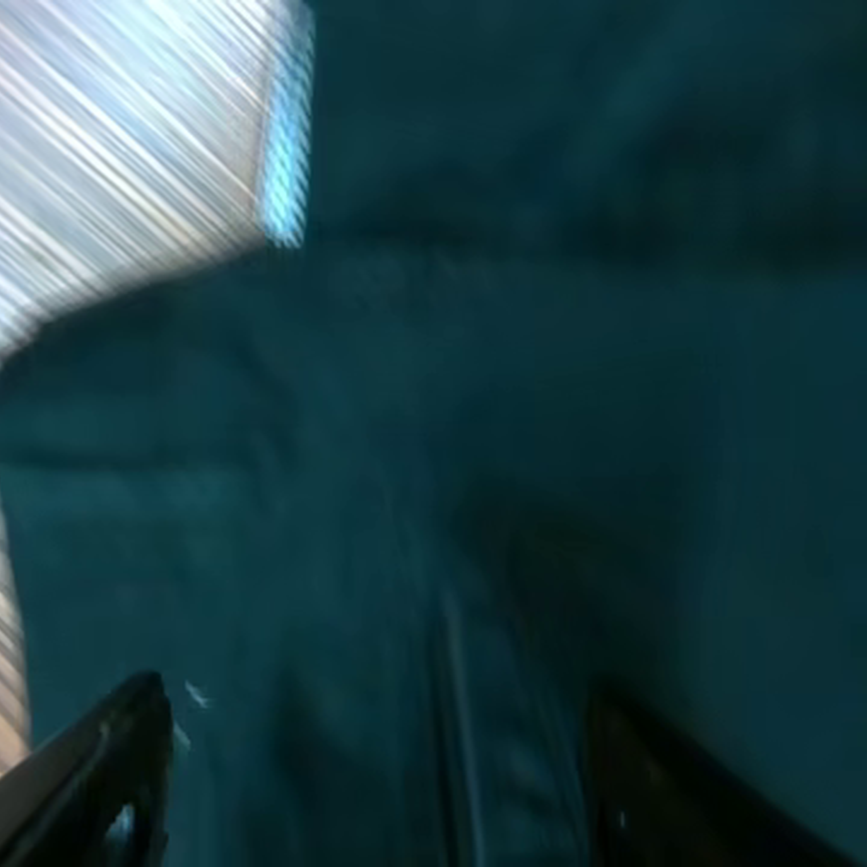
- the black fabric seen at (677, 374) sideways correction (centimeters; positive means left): -7
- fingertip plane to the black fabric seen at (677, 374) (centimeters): 10
